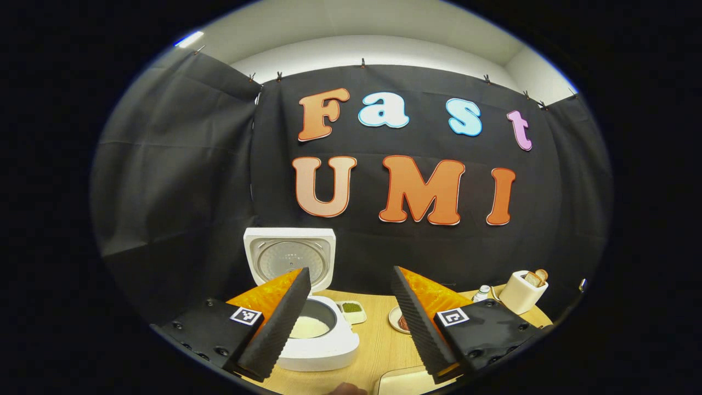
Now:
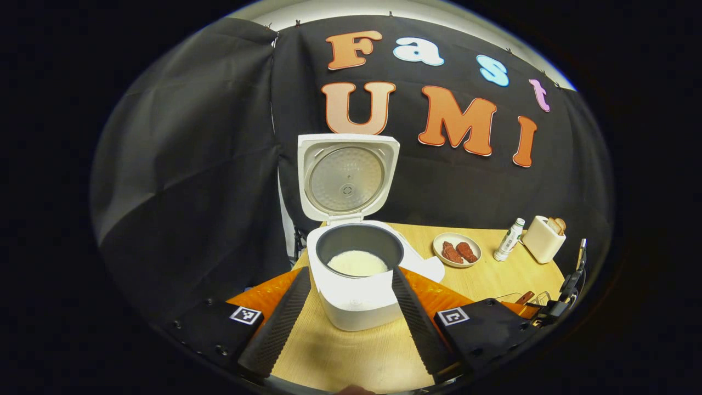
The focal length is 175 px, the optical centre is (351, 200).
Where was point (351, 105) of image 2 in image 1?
[317, 182]
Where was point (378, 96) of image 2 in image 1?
[340, 173]
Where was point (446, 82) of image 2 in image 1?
[409, 147]
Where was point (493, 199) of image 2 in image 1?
[466, 265]
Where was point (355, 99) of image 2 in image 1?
[320, 175]
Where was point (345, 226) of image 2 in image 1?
hidden
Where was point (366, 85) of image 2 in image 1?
[330, 161]
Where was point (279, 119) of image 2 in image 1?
[257, 190]
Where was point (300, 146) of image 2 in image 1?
[246, 239]
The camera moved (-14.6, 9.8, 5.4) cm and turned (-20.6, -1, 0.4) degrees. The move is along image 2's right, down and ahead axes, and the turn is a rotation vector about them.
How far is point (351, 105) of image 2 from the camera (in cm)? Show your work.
Same point in image 1: (317, 182)
Lens distortion: too large to triangulate
Depth ~ 66.4 cm
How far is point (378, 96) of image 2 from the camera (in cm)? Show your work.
Same point in image 1: (340, 173)
Lens distortion: too large to triangulate
Depth ~ 60.8 cm
